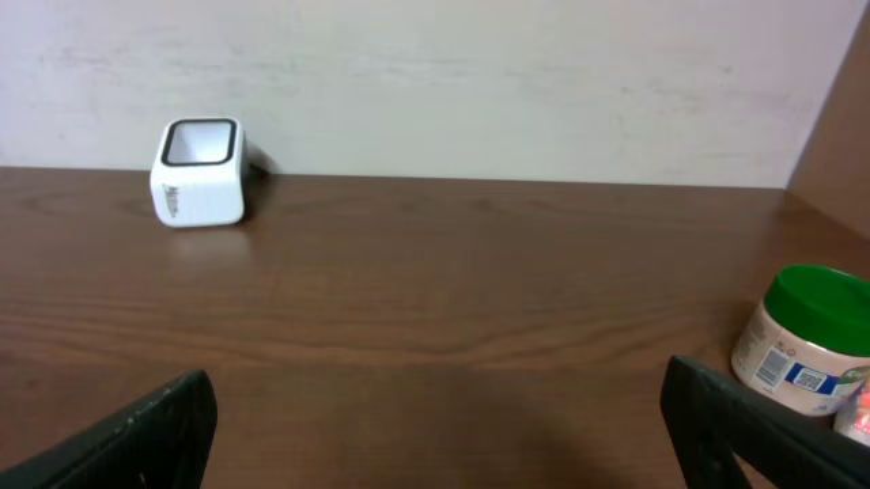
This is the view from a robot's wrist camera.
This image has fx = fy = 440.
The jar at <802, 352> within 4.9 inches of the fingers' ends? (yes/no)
No.

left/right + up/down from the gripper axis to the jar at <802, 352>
Right by 9.0 inches, down by 4.0 inches.

